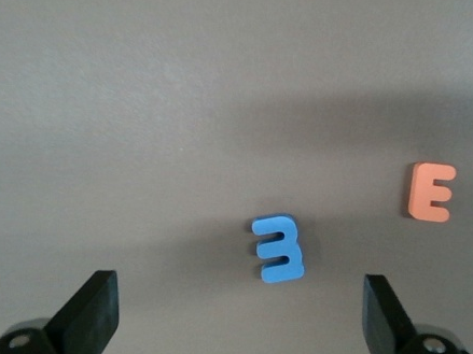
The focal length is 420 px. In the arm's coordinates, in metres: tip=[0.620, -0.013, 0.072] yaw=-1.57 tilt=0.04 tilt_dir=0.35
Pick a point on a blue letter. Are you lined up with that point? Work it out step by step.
Blue letter: at (283, 245)
Going straight down, the gripper lands at: (251, 239)
Offset right in the picture ~ 0.018 m
Offset up in the picture ~ -0.002 m
Picture right, in the arm's axes = (cos(yaw), sin(yaw)) = (cos(-1.57), sin(-1.57)) = (0.001, -1.000)
Picture up, in the arm's axes = (-sin(yaw), cos(yaw)) = (1.000, 0.001)
Move = offset right * picture right + offset up * picture up = 0.018 * (0.001, -1.000) + (-0.002) * (1.000, 0.001) = (-0.002, -0.018) m
Target = tip + move = (0.620, -0.013) + (-0.002, -0.018) = (0.618, -0.031) m
Distance to move = sqrt((-0.002)**2 + (-0.018)**2) = 0.018 m
Lined up (within 0.02 m)? 0.018 < 0.02, so yes
